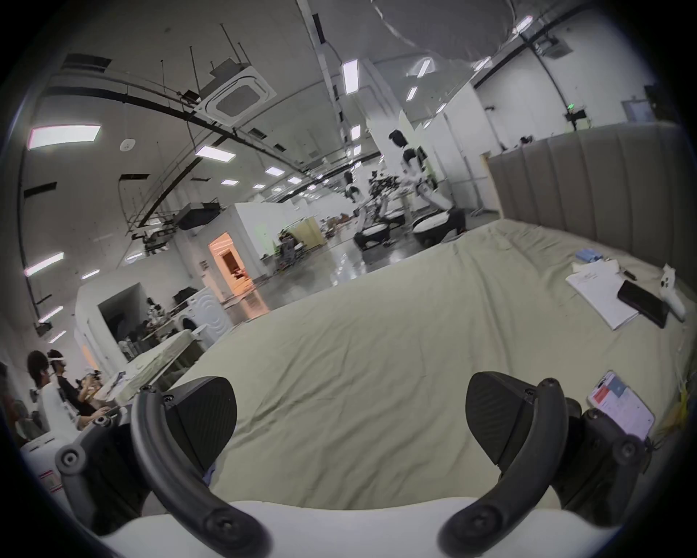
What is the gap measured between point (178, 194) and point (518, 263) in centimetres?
966.2

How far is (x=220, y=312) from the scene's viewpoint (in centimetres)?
278.0

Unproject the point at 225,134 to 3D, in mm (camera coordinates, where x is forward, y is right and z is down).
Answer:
(3260, -2672, -3148)

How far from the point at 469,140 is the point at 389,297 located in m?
3.00

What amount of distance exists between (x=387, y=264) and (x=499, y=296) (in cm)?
240.3

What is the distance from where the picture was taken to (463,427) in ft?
0.74

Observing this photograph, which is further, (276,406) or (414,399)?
(276,406)

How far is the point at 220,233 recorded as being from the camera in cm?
698.7

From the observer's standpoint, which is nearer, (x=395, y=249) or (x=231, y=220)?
(x=395, y=249)

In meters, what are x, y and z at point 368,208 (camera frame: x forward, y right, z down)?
(4.008, 0.407, -1.427)

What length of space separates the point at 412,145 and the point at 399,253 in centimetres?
153.2

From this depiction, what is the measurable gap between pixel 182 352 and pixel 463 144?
4563mm

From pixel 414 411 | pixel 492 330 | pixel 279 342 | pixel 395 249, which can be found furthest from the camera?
pixel 395 249

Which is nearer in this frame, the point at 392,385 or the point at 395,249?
the point at 392,385

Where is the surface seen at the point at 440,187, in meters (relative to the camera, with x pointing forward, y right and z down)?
(4.044, 2.068, -2.052)

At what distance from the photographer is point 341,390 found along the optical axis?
41.8cm

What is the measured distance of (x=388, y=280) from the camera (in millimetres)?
903

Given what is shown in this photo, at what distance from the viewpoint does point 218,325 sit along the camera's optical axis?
2.64 m

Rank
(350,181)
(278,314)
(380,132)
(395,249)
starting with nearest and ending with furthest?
1. (278,314)
2. (395,249)
3. (350,181)
4. (380,132)

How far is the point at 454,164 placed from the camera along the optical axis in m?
3.04

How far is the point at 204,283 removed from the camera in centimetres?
676.9

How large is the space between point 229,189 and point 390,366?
1046.0 cm

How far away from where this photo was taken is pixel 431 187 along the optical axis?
2.34m
